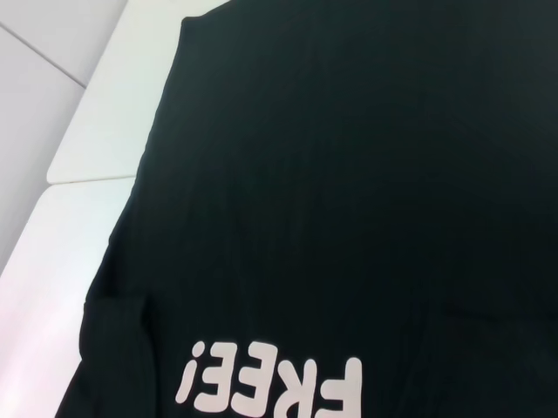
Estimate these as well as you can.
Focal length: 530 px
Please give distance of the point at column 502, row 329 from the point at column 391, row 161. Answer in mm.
157 mm
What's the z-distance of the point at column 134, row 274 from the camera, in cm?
54.7 cm
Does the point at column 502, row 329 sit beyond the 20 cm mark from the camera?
yes
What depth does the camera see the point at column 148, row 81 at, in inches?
28.8 in
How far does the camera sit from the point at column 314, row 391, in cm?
36.7 cm
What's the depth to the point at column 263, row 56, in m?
0.591 m
